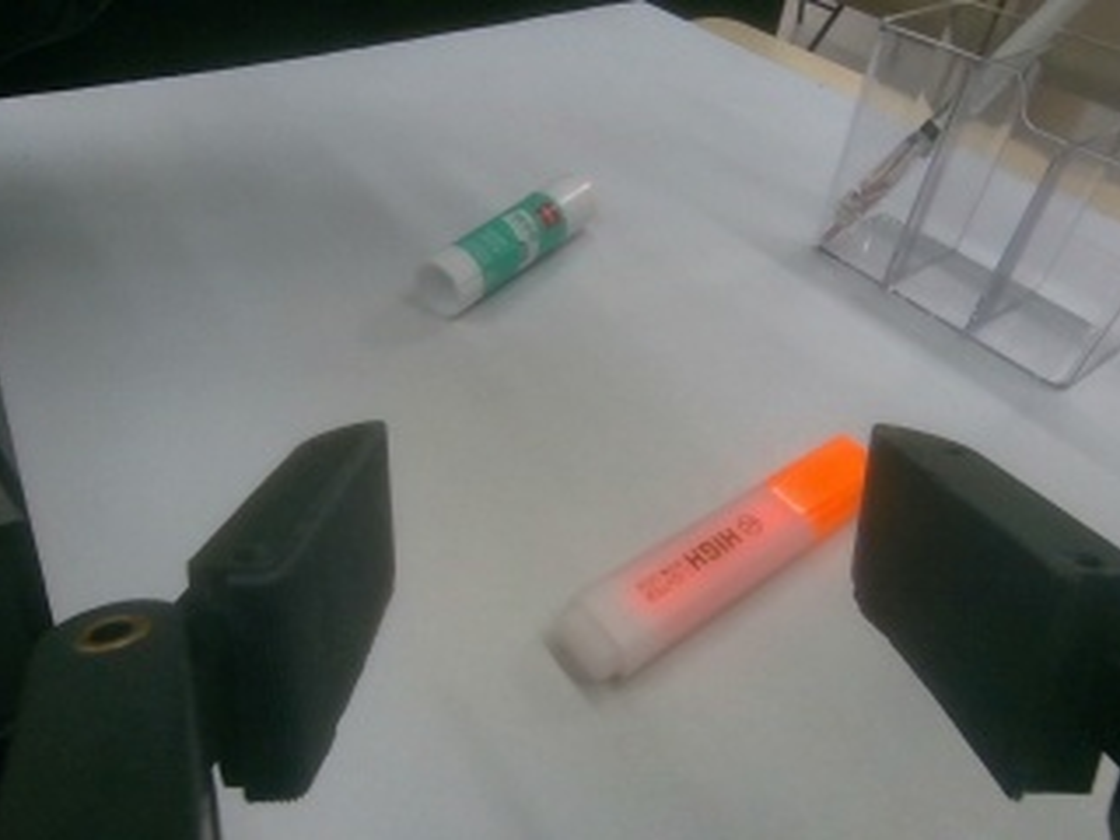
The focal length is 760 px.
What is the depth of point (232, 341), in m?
0.292
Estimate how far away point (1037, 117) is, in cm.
26.4
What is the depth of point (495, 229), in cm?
31.5
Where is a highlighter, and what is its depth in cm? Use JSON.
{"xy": [715, 558], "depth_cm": 21.3}
